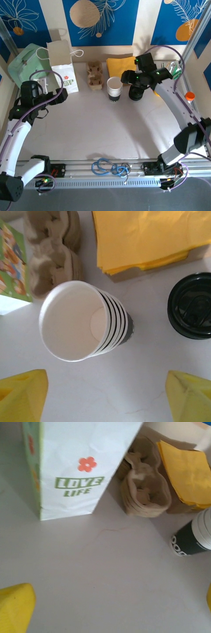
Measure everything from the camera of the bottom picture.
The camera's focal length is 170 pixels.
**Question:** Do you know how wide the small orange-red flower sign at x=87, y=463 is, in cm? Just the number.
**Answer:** 2.4

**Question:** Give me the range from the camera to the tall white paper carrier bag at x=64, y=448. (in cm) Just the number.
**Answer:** 19.6

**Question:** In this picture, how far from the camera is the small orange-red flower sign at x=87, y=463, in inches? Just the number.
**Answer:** 9.1

